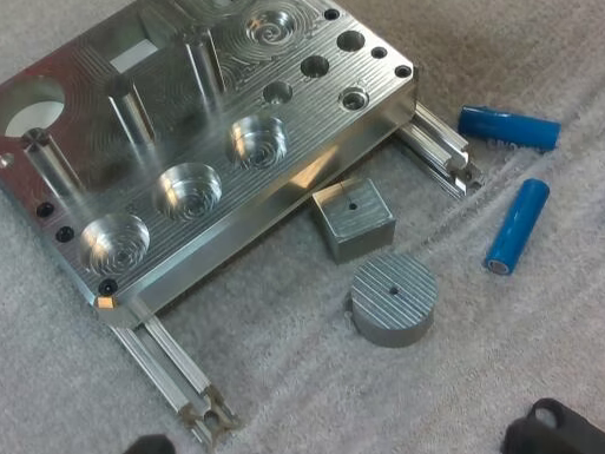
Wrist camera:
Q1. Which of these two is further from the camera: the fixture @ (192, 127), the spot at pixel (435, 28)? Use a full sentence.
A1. Between the fixture @ (192, 127) and the spot at pixel (435, 28), the one lying at greater depth is the spot at pixel (435, 28).

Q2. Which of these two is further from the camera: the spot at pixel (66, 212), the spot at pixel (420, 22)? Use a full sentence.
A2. Between the spot at pixel (66, 212) and the spot at pixel (420, 22), the one lying at greater depth is the spot at pixel (420, 22).

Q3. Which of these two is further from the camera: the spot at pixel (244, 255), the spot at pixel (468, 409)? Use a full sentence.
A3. Between the spot at pixel (244, 255) and the spot at pixel (468, 409), the one lying at greater depth is the spot at pixel (244, 255).

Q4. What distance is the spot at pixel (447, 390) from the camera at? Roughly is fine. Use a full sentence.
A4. The photo places the spot at pixel (447, 390) at a depth of 41 cm.

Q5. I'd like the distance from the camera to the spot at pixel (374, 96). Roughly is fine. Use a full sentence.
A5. From the viewpoint of this photo, the spot at pixel (374, 96) is 45 cm away.

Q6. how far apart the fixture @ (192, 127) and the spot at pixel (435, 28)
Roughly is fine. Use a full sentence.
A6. A straight line from the fixture @ (192, 127) to the spot at pixel (435, 28) would be 22 cm long.

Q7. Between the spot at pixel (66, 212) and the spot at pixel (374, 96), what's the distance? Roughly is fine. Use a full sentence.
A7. The straight-line distance between the spot at pixel (66, 212) and the spot at pixel (374, 96) is 20 cm.

